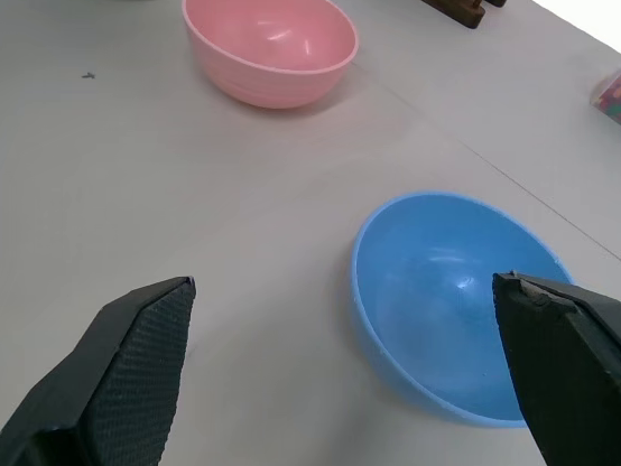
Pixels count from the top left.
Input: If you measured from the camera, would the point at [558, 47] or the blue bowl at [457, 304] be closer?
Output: blue bowl at [457, 304]
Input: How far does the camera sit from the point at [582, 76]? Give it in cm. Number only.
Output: 55.9
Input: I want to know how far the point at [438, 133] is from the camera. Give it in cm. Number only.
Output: 40.1
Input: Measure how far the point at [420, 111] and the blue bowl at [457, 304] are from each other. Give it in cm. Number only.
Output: 21.7
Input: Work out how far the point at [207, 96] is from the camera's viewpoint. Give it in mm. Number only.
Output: 337
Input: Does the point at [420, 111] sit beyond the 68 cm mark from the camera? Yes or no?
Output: No.
